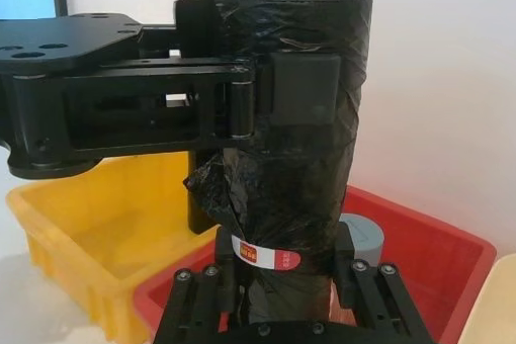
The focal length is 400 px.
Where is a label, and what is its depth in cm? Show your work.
Position in the image: (270, 256)
Edge pixels: (233, 248), (298, 265)
Span in pixels = √((298 − 233)² + (265 − 248)²) = 67 px
Actual span ≈ 2.5 cm
Depth = focal length × actual span ÷ span in pixels = 400 × 2.5 ÷ 67 = 14.9 cm
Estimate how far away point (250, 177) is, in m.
0.13
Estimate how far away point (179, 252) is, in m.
0.30
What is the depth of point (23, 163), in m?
0.09
